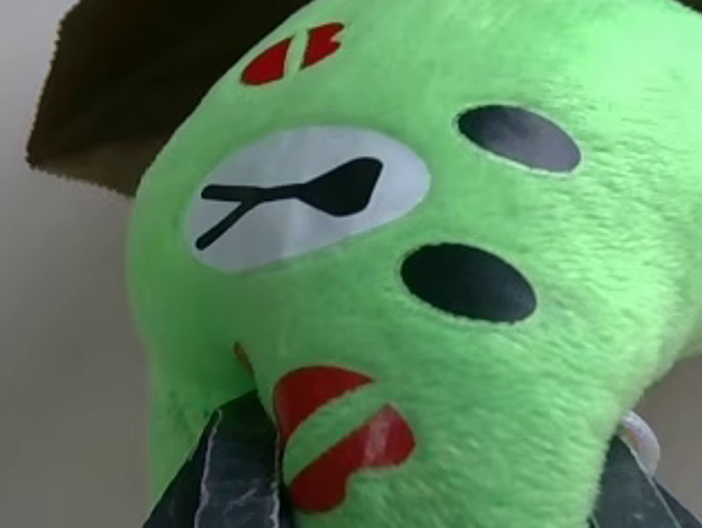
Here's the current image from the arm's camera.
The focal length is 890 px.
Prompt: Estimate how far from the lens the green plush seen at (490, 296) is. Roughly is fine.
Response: 3 in

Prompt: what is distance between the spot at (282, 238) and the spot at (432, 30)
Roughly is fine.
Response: 1 in

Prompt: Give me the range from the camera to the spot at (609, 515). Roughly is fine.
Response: 3 in

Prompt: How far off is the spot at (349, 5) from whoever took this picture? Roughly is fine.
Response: 4 in

